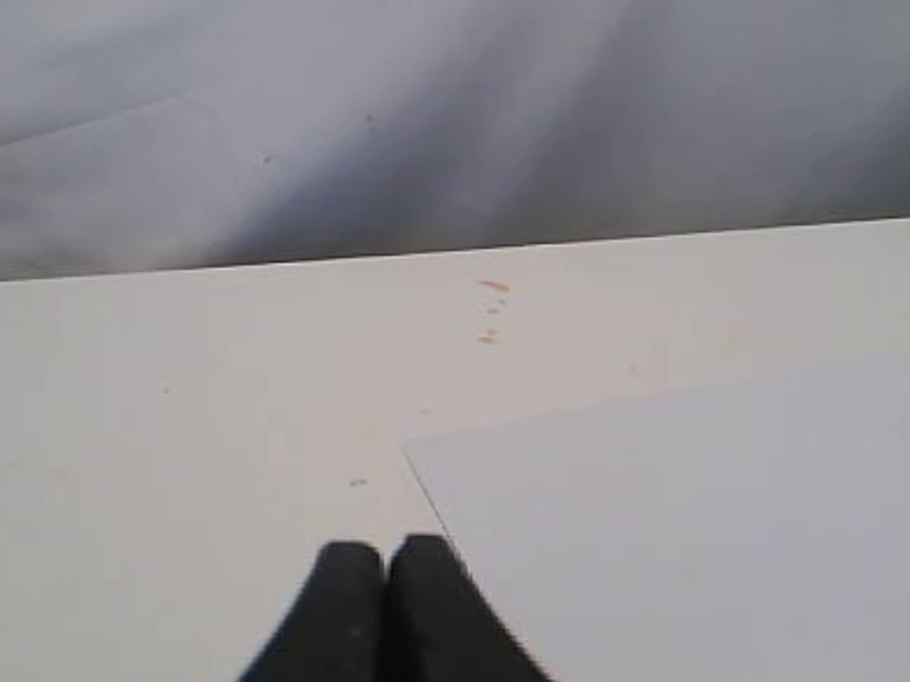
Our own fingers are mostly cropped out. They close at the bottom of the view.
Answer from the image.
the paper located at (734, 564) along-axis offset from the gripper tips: 11.1 inches
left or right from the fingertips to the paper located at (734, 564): Right
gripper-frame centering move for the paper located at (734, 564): 5.3 inches right, 6.1 inches down
